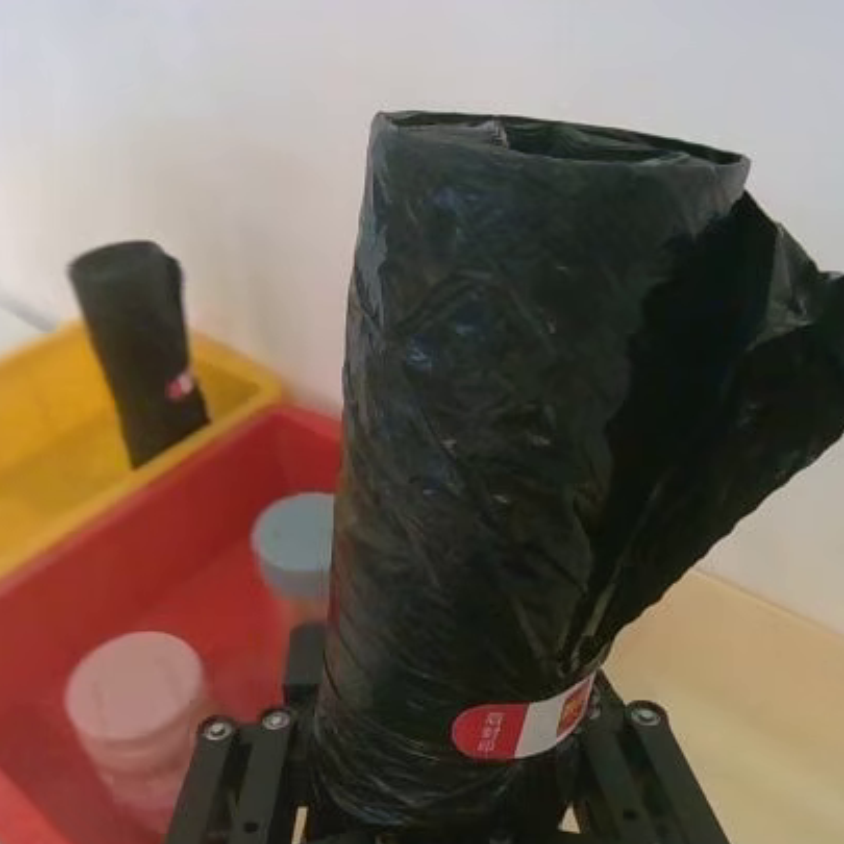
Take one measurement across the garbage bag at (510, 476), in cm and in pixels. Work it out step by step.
Physical size: about 4.6 cm
Endpoints: (344, 463), (763, 497)
Apparent size = sqrt((763 - 344)^2 + (497 - 463)^2) = 420 px
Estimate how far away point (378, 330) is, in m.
0.083
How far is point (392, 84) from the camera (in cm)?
33.7
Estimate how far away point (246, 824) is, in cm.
12.5
